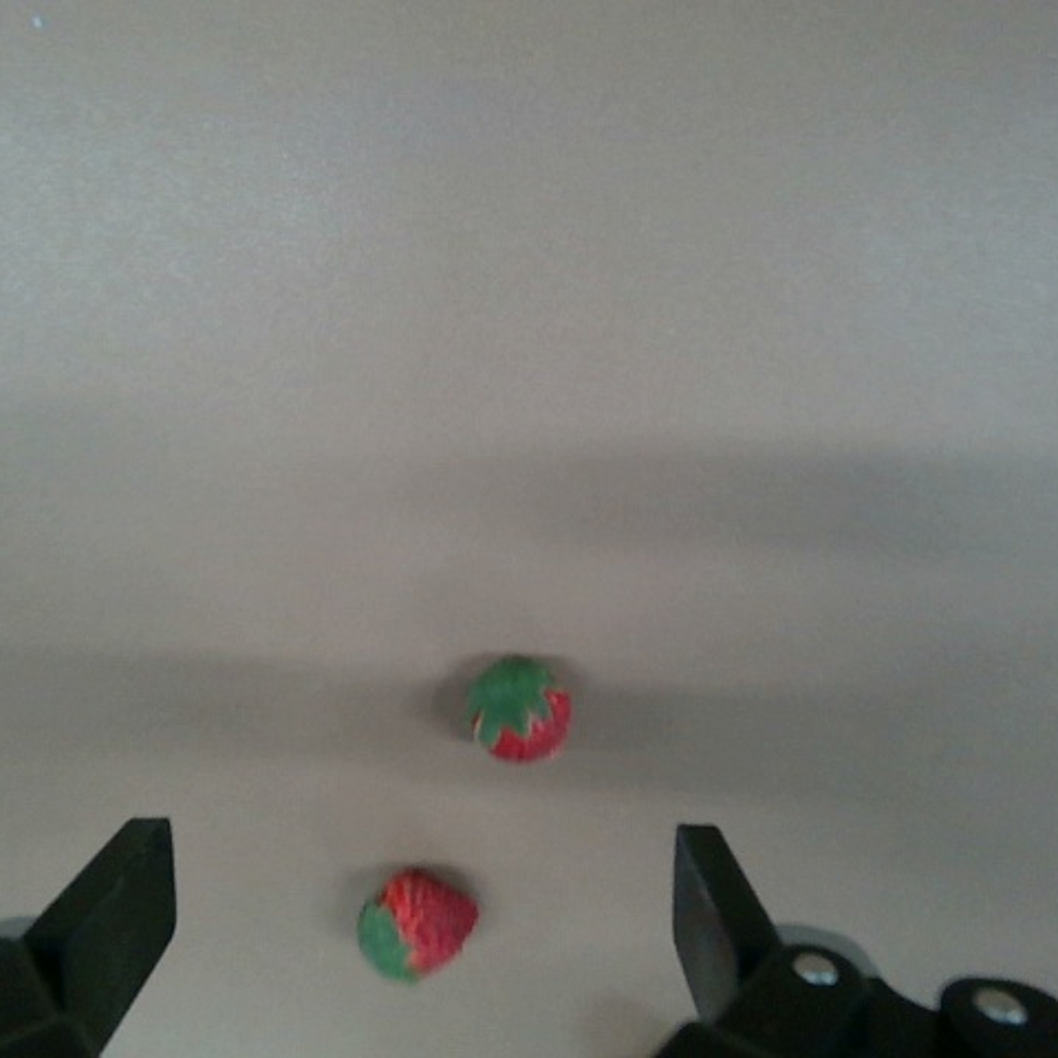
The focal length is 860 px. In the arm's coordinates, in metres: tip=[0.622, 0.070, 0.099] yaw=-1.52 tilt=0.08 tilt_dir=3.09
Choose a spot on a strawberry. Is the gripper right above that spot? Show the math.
Strawberry: at (519, 706)
Spot straight below the gripper: (452, 660)
Offset right in the picture: about 0.020 m
Offset up in the picture: about -0.006 m
Picture right, in the arm's axes = (cos(yaw), sin(yaw)) = (cos(-1.52), sin(-1.52)) = (0.051, -0.999)
Picture up, in the arm's axes = (-sin(yaw), cos(yaw)) = (0.999, 0.051)
Move = offset right * picture right + offset up * picture up = 0.020 * (0.051, -0.999) + (-0.006) * (0.999, 0.051) = (-0.005, -0.020) m
New position = tip + move = (0.622, 0.070) + (-0.005, -0.020) = (0.617, 0.050) m
Length of the move = sqrt((-0.005)^2 + (-0.020)^2) = 0.021 m
Lined up (within 0.02 m)? 0.021 >= 0.02, so no
